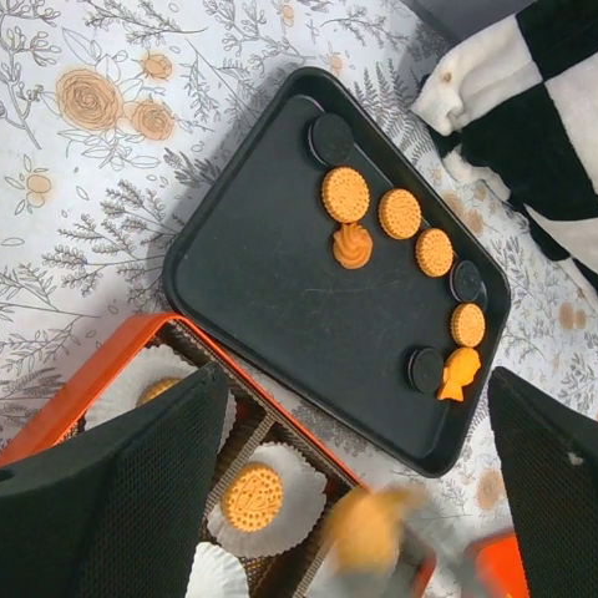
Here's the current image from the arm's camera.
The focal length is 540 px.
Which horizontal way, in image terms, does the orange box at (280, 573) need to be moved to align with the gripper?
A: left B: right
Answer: B
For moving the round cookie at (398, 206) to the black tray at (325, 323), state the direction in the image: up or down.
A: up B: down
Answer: B
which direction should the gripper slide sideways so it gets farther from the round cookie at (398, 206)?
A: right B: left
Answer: B
